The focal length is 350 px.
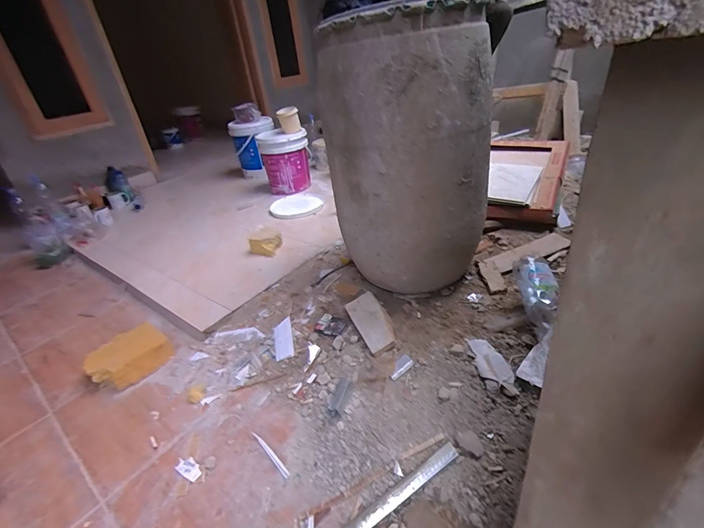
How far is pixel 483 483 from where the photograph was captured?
68.1cm

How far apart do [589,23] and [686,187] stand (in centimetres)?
11.3

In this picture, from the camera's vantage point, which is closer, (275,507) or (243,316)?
(275,507)

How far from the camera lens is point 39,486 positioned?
77.0 cm

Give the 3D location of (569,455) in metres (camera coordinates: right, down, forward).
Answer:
(0.219, 0.193, 0.353)

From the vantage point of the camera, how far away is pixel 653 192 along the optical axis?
21.8 cm

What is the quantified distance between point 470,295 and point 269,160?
130.5cm

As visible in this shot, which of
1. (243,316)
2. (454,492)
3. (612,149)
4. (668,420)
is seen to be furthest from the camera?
(243,316)

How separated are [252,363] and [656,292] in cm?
95.8

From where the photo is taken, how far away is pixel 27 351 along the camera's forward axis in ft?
3.777

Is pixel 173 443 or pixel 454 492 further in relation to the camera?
pixel 173 443

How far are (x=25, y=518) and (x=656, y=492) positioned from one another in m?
1.068

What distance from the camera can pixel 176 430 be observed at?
869 mm

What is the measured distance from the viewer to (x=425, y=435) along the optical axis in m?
0.757

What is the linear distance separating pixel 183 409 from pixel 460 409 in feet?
2.282

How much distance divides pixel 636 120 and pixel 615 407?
0.769ft

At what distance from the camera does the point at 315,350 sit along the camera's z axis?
3.328 feet

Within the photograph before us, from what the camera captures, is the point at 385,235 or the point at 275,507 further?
the point at 385,235

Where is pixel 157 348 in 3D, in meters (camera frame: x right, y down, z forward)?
(-0.570, 0.247, 1.026)

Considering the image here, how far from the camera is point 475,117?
0.832 meters

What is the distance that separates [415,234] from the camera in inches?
36.27

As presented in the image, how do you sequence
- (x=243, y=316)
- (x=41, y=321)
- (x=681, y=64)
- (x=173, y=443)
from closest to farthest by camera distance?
(x=681, y=64) → (x=173, y=443) → (x=243, y=316) → (x=41, y=321)

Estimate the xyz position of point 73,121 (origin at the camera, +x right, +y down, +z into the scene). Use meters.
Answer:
(-1.324, -0.678, 1.666)
